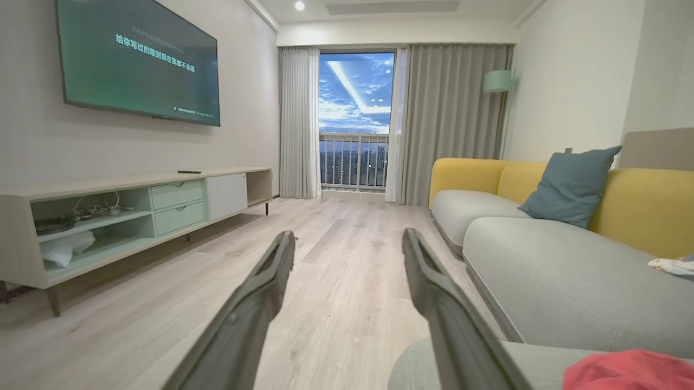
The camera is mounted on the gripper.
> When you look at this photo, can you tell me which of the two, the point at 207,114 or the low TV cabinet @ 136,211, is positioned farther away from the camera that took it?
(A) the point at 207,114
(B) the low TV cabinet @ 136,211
(A)
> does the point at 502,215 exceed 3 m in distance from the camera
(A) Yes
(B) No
(B)
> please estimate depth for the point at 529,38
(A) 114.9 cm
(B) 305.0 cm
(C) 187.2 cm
(B)
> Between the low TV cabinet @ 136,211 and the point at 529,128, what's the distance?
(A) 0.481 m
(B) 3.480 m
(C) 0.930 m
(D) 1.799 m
(B)
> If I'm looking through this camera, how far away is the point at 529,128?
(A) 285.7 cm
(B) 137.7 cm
(A)
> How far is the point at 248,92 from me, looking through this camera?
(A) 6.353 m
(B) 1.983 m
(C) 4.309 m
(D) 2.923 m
(D)
